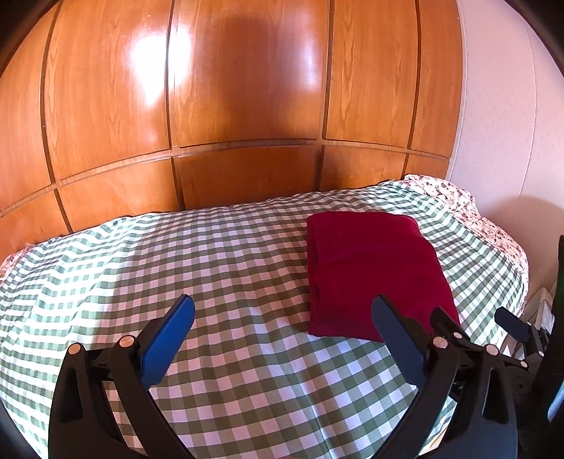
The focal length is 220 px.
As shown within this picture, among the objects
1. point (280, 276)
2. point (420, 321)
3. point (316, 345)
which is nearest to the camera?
point (420, 321)

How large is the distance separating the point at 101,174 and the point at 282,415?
590 millimetres

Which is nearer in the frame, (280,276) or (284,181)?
(280,276)

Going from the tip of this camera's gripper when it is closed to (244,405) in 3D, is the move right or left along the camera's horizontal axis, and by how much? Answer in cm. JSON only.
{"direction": "left", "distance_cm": 3.5}

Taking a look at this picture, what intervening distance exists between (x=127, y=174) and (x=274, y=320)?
47.1cm

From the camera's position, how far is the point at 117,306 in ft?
0.77

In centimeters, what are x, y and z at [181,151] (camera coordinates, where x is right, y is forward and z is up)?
(-23.4, 43.9, 19.4)

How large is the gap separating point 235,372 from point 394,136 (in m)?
0.76

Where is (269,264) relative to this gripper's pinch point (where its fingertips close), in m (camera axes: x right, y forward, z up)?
(-0.017, 0.199, -0.011)

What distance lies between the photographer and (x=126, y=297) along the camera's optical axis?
0.825ft

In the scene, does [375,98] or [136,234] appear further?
[375,98]

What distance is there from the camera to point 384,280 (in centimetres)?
23.0

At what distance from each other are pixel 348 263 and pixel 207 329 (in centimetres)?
18.8

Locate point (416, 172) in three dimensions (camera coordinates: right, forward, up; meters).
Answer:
(0.542, 0.723, 0.252)

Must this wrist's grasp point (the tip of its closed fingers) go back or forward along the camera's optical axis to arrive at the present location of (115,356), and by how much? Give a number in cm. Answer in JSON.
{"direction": "back", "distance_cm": 7.9}

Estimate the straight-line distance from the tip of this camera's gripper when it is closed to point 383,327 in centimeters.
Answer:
6.5

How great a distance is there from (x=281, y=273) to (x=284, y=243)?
72 mm

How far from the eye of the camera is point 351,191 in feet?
1.90

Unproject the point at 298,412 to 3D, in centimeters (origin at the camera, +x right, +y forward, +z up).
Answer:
(1.6, 15.2, -16.6)

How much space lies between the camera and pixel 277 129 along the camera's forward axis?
48.7cm

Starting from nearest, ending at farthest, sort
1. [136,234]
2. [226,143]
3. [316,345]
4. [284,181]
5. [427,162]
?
[316,345] < [136,234] < [226,143] < [284,181] < [427,162]

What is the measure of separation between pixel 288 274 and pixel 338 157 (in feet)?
1.39

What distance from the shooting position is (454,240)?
0.42m

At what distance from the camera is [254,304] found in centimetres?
26.3

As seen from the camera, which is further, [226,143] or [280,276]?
[226,143]

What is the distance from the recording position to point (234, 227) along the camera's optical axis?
1.332 ft

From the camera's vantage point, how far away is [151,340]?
6.5 cm
